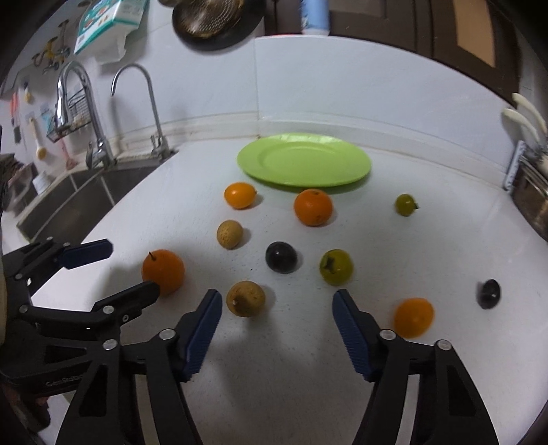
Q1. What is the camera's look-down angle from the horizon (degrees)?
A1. 41

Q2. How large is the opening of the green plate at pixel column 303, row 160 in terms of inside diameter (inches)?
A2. 7.7

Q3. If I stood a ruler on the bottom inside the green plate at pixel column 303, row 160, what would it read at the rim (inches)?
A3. 0.6

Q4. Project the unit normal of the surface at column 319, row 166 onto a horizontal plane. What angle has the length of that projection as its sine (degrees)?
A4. 1

